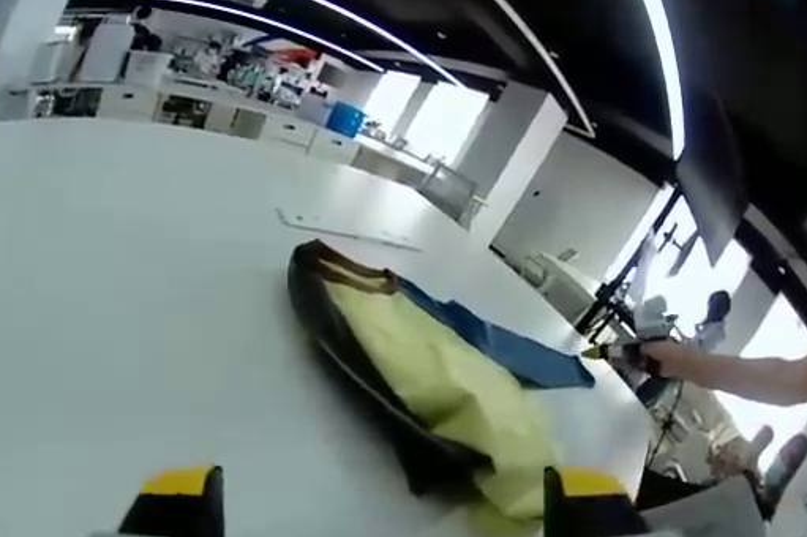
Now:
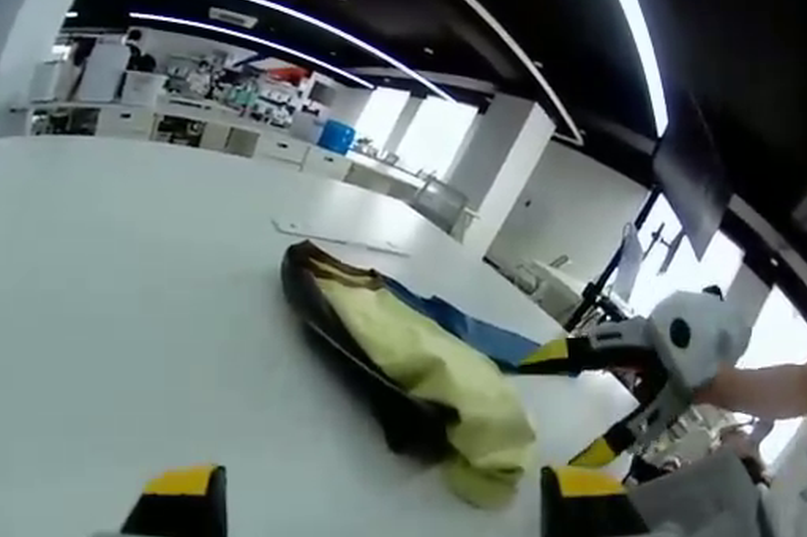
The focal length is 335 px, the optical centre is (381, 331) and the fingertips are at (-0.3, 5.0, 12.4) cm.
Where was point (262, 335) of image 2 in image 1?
[268, 342]
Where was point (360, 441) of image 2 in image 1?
[377, 476]
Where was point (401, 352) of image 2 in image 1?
[425, 380]
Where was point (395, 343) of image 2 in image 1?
[418, 368]
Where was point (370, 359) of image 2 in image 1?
[389, 387]
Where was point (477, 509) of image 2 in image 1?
out of view
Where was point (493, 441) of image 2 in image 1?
[522, 484]
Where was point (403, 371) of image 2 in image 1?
[427, 405]
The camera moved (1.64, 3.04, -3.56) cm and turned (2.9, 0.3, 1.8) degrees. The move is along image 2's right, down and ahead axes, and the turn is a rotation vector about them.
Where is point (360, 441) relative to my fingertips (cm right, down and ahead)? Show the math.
Match in image 1: (377, 476)
Lens distortion: too large to triangulate
Depth by eye ≈ 23.7 cm
Right of the camera ≈ -1.5 cm
Down from the camera ≈ 8.1 cm
From the fingertips = (right, down, depth) - fingertips = (-1.5, 8.1, 23.7) - (-0.3, 5.0, 12.4) = (-1.2, 3.1, 11.3) cm
Between the fingers? no
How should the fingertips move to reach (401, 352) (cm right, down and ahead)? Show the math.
Match in image 1: (425, 380)
Lens distortion: small
Corrected for the turn = (425, 380) rotated by (-2.9, -0.3, -1.8) degrees = (425, 396)
Parallax in y = 396 - 352 = 44 px
Pixels from centre = 396 - 331 = 65 px
Depth = (focal length * move down - pixels from centre * move ahead) / parallax = (335 * 3.04 - 65 * (-3.56)) / 44 = (1018.4 - (-231.4)) / 44 = 1249.8 / 44 = 28.4 cm
Right of the camera = (x - centre x) * depth / focal length = (401 - 381) * 28.4 / 335 = 1.7 cm
Down from the camera = (y - centre y) * depth / focal length = (352 - 331) * 28.4 / 335 = 1.8 cm
From the fingertips = (right, down, depth) - fingertips = (1.7, 1.8, 28.4) - (-0.3, 5.0, 12.4) = (2.0, -3.2, 16.0) cm
Between the fingers? no
